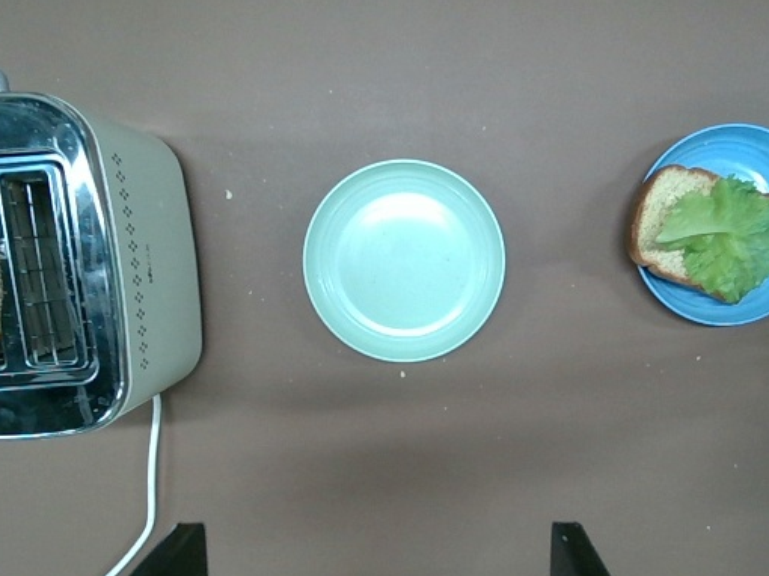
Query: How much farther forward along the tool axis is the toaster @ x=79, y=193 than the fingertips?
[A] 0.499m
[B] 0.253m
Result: B
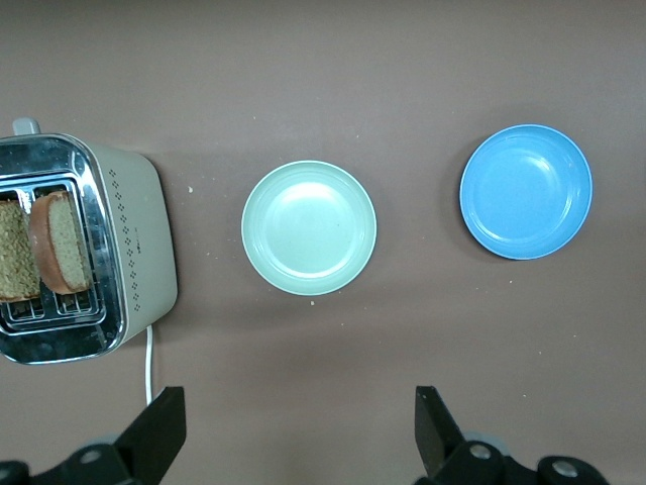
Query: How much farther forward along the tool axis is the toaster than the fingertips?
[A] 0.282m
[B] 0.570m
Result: A
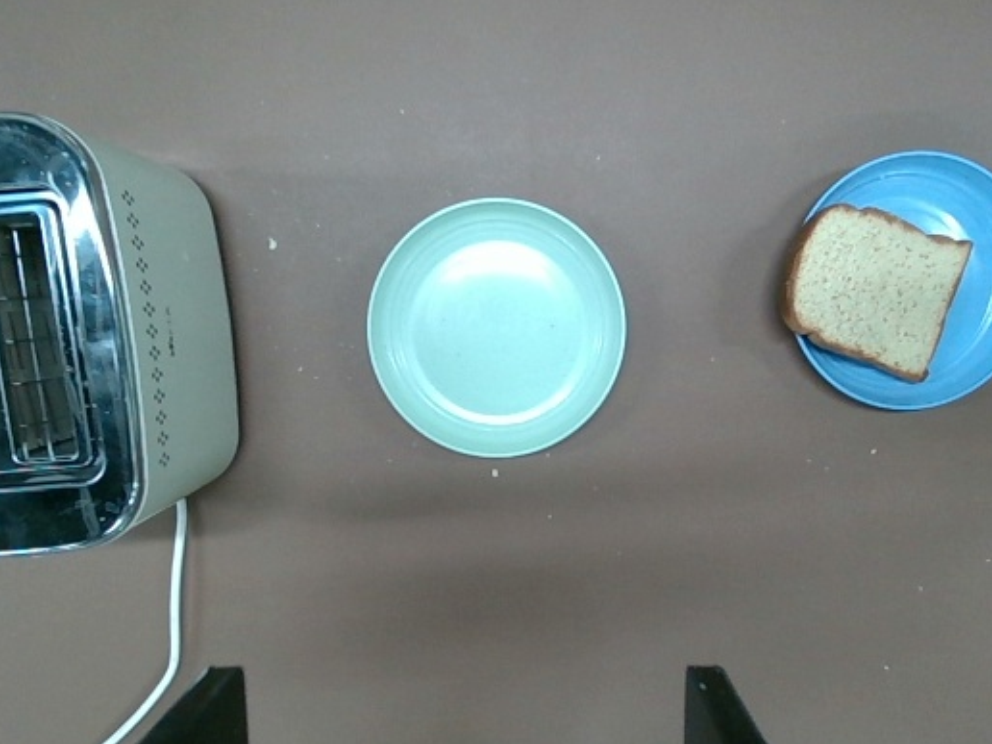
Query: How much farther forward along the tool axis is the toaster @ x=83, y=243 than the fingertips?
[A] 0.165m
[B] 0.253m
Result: B
